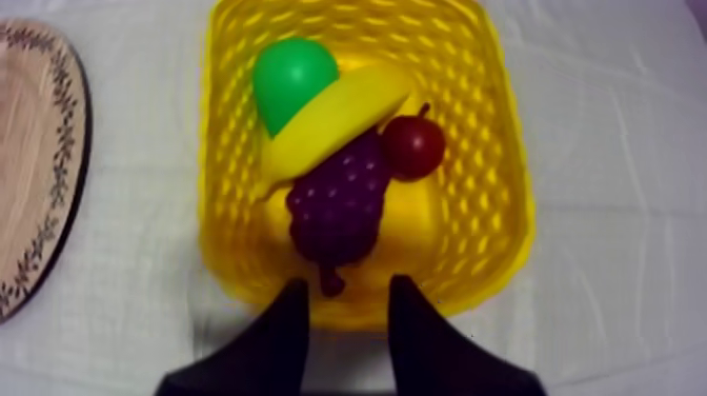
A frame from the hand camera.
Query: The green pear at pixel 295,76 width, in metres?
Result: Looks like 0.06 m.
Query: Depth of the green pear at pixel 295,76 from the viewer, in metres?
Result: It's 0.25 m away.
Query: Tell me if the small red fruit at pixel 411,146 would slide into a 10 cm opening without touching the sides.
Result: Yes
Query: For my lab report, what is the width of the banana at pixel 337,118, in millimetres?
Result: I'd say 35 mm.
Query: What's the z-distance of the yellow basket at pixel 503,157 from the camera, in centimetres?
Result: Somewhere near 24 cm.
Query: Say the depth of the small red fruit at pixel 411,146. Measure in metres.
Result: 0.28 m.
